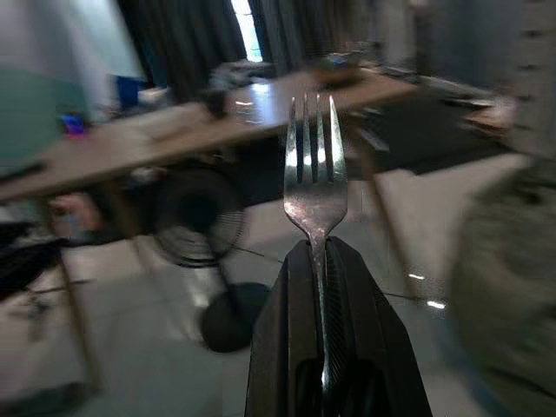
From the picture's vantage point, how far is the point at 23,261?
33.61 inches

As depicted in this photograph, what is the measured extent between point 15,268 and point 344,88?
92.8 cm

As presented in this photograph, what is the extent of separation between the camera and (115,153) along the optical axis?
911 millimetres

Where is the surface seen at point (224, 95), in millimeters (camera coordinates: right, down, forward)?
(-139, -288, 929)

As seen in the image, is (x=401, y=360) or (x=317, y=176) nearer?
(x=401, y=360)

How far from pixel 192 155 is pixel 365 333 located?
0.80m

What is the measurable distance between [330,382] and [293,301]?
0.061 ft

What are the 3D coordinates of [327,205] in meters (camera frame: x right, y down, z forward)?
(0.017, 0.001, 0.118)

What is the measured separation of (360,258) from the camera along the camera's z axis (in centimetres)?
9.6

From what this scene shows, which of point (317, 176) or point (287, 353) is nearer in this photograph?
point (287, 353)

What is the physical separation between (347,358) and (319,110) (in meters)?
0.10

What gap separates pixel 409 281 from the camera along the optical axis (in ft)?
3.40

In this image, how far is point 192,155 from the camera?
0.83 meters

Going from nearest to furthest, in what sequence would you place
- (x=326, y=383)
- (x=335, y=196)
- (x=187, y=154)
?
(x=326, y=383) → (x=335, y=196) → (x=187, y=154)

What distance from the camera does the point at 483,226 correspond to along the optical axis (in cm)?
79.5

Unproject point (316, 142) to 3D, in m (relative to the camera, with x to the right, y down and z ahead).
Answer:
(0.015, -0.023, 0.130)

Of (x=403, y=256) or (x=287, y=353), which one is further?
(x=403, y=256)

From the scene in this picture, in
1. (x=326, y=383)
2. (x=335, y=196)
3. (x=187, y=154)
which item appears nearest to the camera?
(x=326, y=383)

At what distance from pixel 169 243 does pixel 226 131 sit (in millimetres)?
377

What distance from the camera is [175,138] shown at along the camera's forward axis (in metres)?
0.88

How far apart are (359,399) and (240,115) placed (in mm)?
897

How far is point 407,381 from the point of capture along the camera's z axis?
0.214 ft

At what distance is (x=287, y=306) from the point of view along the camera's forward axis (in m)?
0.08
